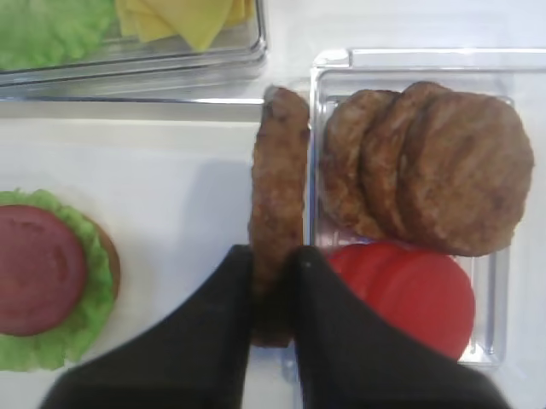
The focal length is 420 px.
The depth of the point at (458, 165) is 21.8 cm.
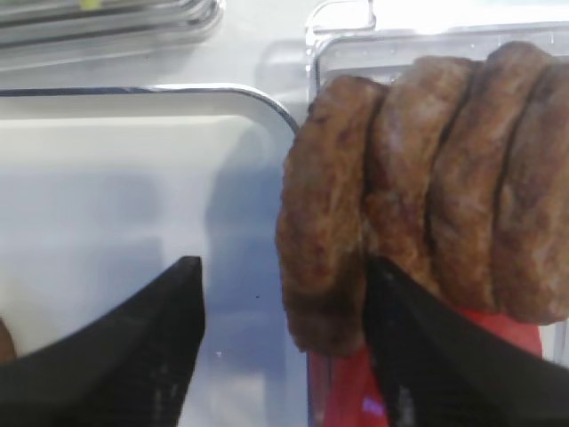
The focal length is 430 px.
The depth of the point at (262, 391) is 20.4 cm.
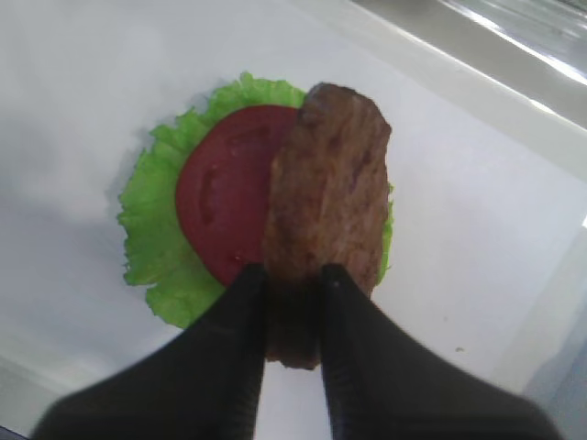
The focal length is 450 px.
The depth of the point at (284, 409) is 22.7 cm.
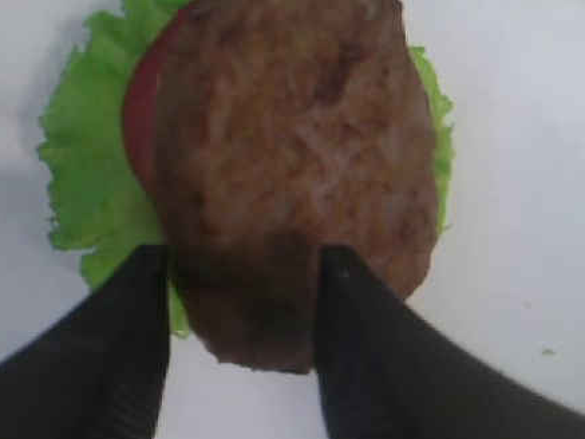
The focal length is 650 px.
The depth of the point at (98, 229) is 19.5 cm.
